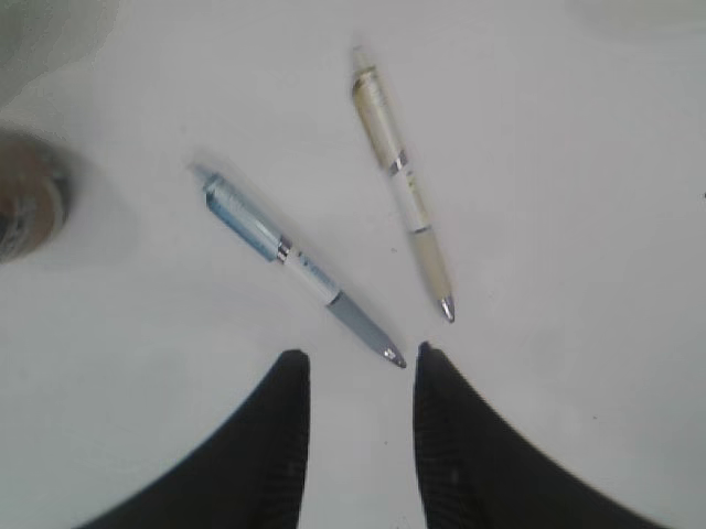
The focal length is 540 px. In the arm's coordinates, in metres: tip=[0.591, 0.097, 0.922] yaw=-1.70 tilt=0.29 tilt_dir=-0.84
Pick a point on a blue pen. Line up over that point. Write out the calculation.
Blue pen: pixel (298, 266)
Spot straight below the gripper: (301, 264)
Error right in the image ≈ -0.002 m
Error up in the image ≈ -0.001 m
Image right, in the arm's axes = (cos(yaw), sin(yaw)) = (cos(-1.70), sin(-1.70)) = (-0.129, -0.992)
Image up, in the arm's axes = (-sin(yaw), cos(yaw)) = (0.992, -0.129)
Move = error right × image right + error up × image up = -0.002 × (-0.129, -0.992) + (-0.001) × (0.992, -0.129) = (-0.001, 0.002) m
New position = tip + move = (0.591, 0.097) + (-0.001, 0.002) = (0.590, 0.099) m
Distance to move = √((-0.001)² + 0.002²) = 0.002 m
Lined up before the move (within 0.02 m)? 0.002 < 0.02, so yes
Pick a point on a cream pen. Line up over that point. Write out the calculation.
Cream pen: pixel (400, 183)
Spot straight below the gripper: (301, 264)
Error right in the image ≈ 0.050 m
Error up in the image ≈ 0.040 m
Image right, in the arm's axes = (cos(yaw), sin(yaw)) = (cos(-1.70), sin(-1.70)) = (-0.129, -0.992)
Image up, in the arm's axes = (-sin(yaw), cos(yaw)) = (0.992, -0.129)
Move = error right × image right + error up × image up = 0.050 × (-0.129, -0.992) + 0.040 × (0.992, -0.129) = (0.033, -0.055) m
New position = tip + move = (0.591, 0.097) + (0.033, -0.055) = (0.624, 0.042) m
Distance to move = √(0.033² + (-0.055)²) = 0.064 m
Lined up before the move (within 0.02 m)? 0.064 ≥ 0.02, so no
